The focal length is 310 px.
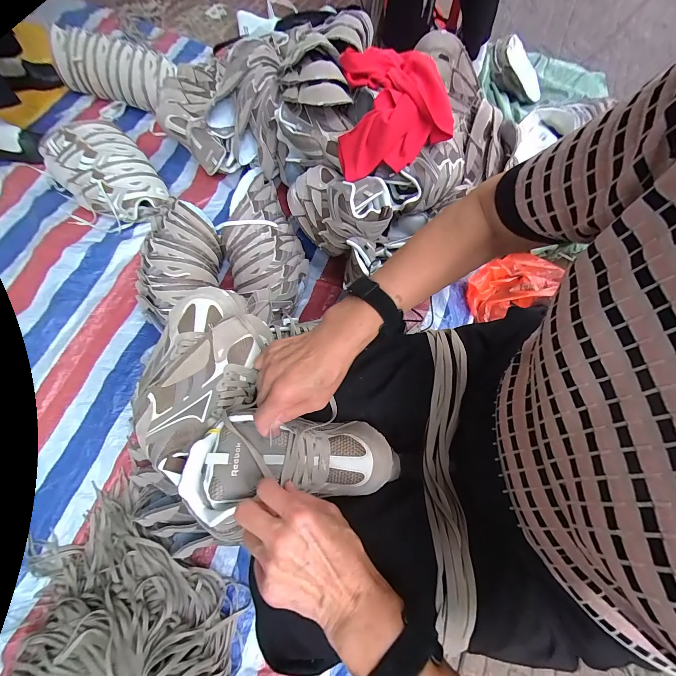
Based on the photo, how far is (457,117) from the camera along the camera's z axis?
76.4cm

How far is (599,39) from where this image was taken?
128.7 cm

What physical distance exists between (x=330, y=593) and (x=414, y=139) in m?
0.705

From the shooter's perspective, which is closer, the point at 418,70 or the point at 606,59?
the point at 418,70

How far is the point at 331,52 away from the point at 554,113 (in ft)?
2.368

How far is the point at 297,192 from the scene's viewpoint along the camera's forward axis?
0.721 metres

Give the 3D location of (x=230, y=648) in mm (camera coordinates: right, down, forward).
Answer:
(-191, 552, 553)

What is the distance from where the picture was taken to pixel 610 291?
19.4 centimetres

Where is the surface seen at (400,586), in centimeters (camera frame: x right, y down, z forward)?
(5.9, 23.5, 29.4)

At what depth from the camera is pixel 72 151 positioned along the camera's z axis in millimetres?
722

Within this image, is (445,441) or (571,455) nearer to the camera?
(571,455)

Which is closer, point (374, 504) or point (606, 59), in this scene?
point (374, 504)

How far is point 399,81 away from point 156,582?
0.990 metres

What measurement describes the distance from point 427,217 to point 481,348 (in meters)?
0.390

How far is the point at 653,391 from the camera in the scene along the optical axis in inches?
6.74

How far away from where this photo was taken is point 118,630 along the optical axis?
462mm

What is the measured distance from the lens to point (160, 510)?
521mm

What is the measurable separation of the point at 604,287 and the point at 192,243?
27.94 inches

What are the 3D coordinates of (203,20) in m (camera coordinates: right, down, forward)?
(-0.436, -1.028, 1.005)

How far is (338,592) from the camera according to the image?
0.798 ft

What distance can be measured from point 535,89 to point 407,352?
1270mm

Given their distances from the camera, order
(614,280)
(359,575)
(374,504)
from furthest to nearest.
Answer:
(374,504)
(359,575)
(614,280)

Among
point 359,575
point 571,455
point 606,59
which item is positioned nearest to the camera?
point 571,455
